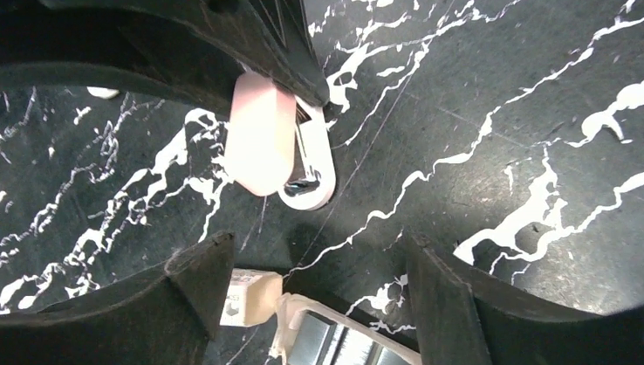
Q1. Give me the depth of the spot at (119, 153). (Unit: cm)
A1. 23.3

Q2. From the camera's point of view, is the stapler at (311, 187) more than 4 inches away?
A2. Yep.

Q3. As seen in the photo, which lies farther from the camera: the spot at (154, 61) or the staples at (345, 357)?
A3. staples at (345, 357)

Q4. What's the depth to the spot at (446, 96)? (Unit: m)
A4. 0.161

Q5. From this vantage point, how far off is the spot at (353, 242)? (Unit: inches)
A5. 6.6

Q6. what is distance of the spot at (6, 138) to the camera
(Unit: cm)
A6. 28.0

